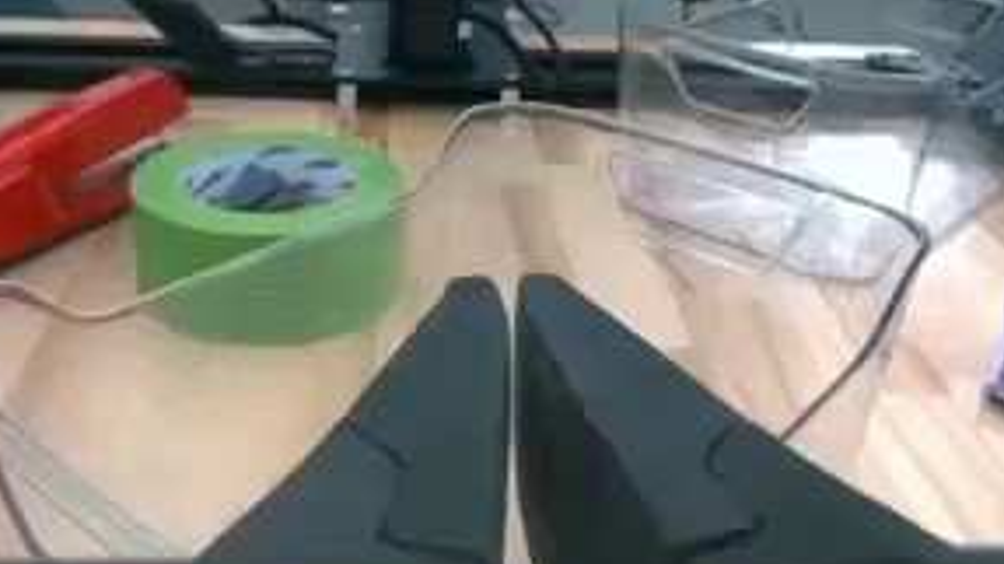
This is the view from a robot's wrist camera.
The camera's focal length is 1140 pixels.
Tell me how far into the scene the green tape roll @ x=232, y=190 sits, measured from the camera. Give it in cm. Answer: 50.3 cm
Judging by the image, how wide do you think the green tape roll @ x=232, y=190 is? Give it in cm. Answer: 11.2 cm
